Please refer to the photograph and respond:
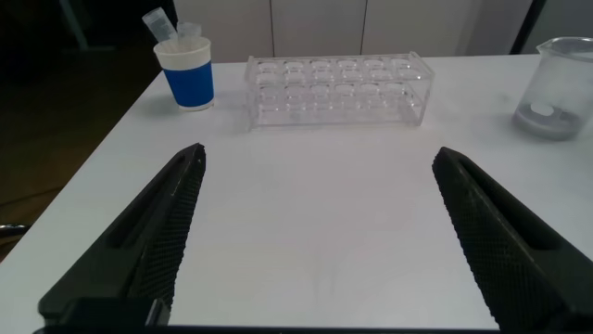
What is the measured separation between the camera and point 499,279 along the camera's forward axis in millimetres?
80

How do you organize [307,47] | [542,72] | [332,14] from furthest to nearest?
1. [307,47]
2. [332,14]
3. [542,72]

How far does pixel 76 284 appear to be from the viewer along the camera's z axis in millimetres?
64

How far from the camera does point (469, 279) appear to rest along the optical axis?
24.2 cm

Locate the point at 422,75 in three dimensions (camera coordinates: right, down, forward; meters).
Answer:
(0.166, -0.114, 0.377)

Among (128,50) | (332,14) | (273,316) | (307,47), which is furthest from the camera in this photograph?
(128,50)

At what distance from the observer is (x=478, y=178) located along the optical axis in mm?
97

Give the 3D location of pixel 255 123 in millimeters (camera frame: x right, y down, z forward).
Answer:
(-50, -58, 418)

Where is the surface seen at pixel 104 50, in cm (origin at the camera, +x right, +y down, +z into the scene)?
(-179.5, -110.5, 285.1)

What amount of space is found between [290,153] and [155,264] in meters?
0.30

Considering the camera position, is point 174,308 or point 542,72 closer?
point 174,308

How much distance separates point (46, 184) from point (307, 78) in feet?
5.52

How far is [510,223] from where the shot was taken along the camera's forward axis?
0.08 m

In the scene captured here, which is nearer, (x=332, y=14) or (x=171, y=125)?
(x=171, y=125)

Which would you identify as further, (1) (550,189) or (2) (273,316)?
(1) (550,189)

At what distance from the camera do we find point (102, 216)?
30.5 centimetres

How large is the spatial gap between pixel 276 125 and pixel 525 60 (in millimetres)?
513

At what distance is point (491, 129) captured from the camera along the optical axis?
0.40 metres

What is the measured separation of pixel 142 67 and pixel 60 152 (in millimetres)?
1152

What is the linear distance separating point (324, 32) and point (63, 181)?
1469mm

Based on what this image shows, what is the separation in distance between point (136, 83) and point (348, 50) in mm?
1762

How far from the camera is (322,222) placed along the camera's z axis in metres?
0.29

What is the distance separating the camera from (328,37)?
131.8cm
